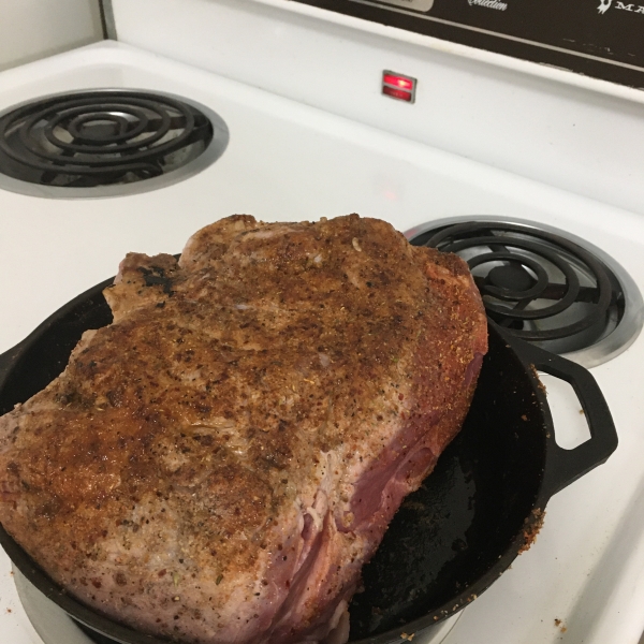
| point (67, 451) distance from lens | 0.513 metres |
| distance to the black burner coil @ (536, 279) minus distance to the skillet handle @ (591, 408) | 0.171 metres |
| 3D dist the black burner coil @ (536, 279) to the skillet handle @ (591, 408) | 0.191 metres |
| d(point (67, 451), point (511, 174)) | 0.502 metres |
